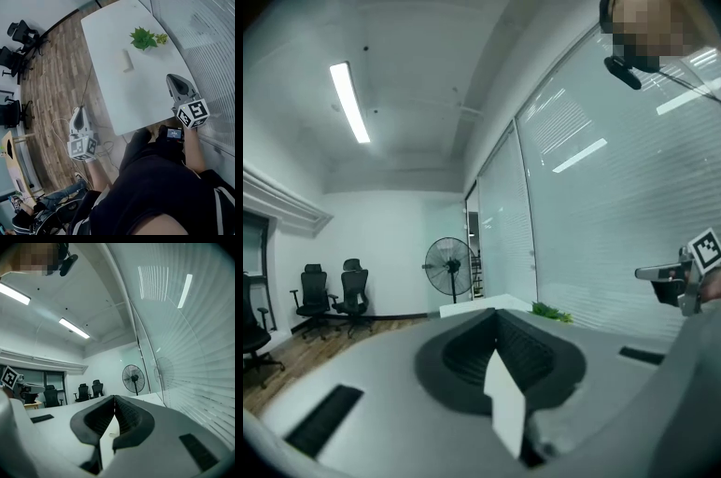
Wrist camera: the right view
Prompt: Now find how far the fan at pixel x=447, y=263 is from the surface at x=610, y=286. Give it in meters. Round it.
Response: 1.7 m.

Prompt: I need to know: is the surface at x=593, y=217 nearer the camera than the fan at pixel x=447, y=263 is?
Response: Yes.

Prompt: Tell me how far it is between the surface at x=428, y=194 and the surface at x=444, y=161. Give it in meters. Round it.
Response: 0.9 m.

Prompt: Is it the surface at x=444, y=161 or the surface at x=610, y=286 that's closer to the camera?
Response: The surface at x=610, y=286.

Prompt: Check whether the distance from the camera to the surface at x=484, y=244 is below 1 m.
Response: No.

